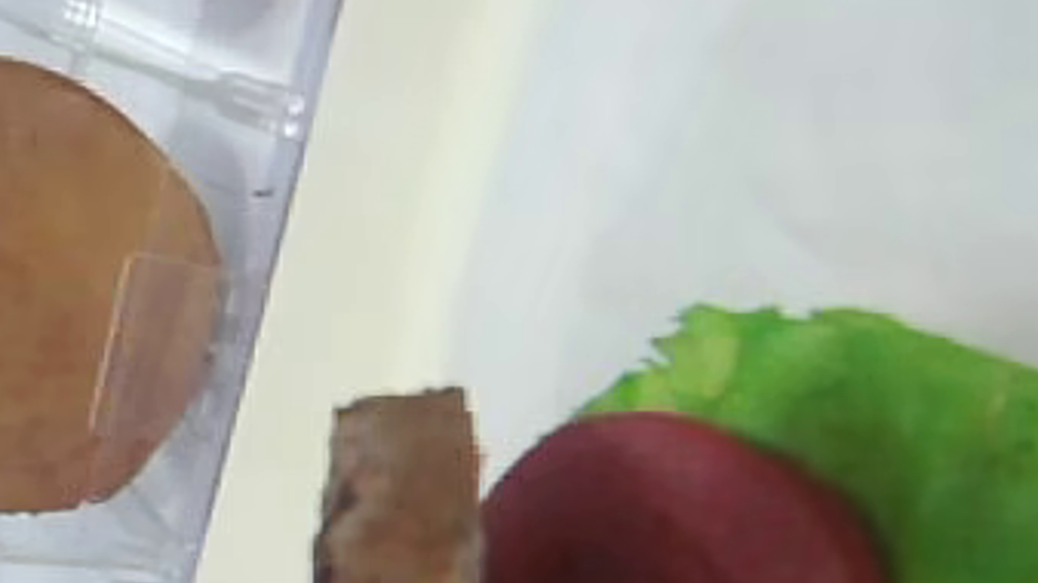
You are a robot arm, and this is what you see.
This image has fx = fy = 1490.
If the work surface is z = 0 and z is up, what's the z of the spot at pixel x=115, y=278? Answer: 2.8 centimeters
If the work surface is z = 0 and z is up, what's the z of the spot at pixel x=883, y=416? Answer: 2.0 centimeters
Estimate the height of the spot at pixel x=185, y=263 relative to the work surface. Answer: 1.5 centimeters
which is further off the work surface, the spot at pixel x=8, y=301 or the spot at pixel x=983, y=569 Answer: the spot at pixel x=8, y=301
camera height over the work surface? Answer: 13.3 centimeters
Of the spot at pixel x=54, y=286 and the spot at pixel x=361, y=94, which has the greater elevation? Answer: the spot at pixel x=54, y=286
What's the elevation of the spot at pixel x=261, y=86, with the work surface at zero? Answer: 0.0 centimeters
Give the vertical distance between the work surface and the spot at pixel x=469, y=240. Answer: 0.0 centimeters
